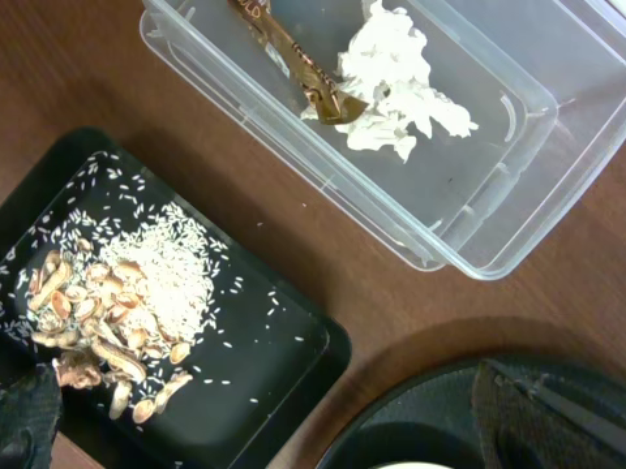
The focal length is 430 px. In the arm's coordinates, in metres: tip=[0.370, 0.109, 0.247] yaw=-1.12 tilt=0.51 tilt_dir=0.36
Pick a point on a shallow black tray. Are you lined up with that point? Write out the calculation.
Shallow black tray: at (218, 430)
Where the gripper would land: (254, 295)
Offset right in the image ~ -0.028 m
Offset up in the image ~ -0.110 m
Image right, in the arm's axes = (cos(yaw), sin(yaw)) = (cos(-1.12), sin(-1.12)) = (0.436, -0.900)
Image up, in the arm's axes = (-sin(yaw), cos(yaw)) = (0.900, 0.436)
Move = offset right * image right + offset up * image up = -0.028 * (0.436, -0.900) + (-0.110) * (0.900, 0.436) = (-0.111, -0.023) m
Goal = tip + move = (0.370, 0.109) + (-0.111, -0.023) = (0.259, 0.086) m
Distance to move = sqrt((-0.111)**2 + (-0.023)**2) = 0.113 m
Lined up (within 0.02 m)? 0.113 >= 0.02, so no
